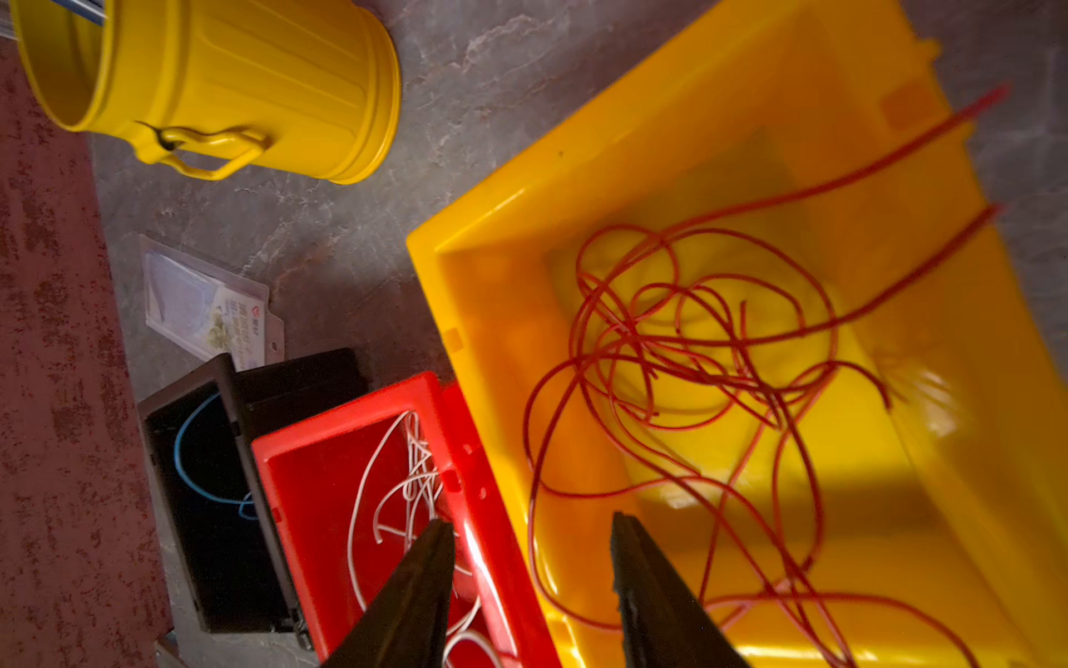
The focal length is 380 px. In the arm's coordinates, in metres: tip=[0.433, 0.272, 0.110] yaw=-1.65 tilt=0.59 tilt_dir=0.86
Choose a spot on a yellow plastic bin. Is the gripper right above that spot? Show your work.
Yellow plastic bin: pixel (635, 146)
Where the gripper would land: (621, 421)
Gap right in the image ≈ 0.017 m
Gap up in the image ≈ 0.094 m
Image right, in the arm's axes = (cos(yaw), sin(yaw)) = (cos(-1.65), sin(-1.65)) = (-0.079, -0.997)
Image up, in the arm's axes = (-sin(yaw), cos(yaw)) = (0.997, -0.079)
Move = gap right × image right + gap up × image up = 0.017 × (-0.079, -0.997) + 0.094 × (0.997, -0.079) = (0.092, -0.024) m
New position = tip + move = (0.433, 0.272) + (0.092, -0.024) = (0.525, 0.248) m
Distance to move = √(0.092² + (-0.024)²) = 0.095 m
Lined up (within 0.02 m)? 0.095 ≥ 0.02, so no
